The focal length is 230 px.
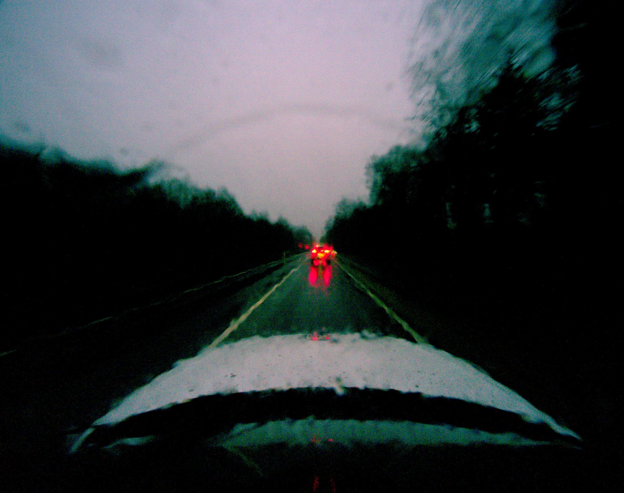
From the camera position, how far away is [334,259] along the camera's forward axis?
20.0 meters

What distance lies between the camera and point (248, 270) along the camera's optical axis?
16503 millimetres

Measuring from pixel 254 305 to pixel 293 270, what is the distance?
8.80 metres

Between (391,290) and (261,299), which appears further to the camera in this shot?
(391,290)

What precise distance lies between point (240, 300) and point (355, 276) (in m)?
6.41

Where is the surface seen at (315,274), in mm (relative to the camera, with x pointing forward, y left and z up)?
(19938, 122, -2435)

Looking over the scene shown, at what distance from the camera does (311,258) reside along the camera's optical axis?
65.6 ft

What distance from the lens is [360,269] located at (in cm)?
1610

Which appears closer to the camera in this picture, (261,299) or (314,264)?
(261,299)

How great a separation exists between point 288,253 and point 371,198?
1572 centimetres

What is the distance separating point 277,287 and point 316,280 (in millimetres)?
11042

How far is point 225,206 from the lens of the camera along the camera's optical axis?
4070cm

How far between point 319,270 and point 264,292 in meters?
12.7

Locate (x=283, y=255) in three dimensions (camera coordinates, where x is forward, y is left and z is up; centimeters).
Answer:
(3841, 536, -173)

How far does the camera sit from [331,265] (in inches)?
786

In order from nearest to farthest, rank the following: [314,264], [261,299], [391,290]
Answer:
1. [261,299]
2. [391,290]
3. [314,264]

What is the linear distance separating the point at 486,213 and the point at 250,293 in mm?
13441

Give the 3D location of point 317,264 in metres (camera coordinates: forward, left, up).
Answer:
(19.95, -0.12, -1.62)

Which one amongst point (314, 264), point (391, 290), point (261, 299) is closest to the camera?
point (261, 299)

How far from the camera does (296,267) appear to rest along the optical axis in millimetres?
16969

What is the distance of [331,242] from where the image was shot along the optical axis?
65.8ft

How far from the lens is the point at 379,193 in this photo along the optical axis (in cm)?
2148

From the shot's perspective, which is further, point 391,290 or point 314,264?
point 314,264
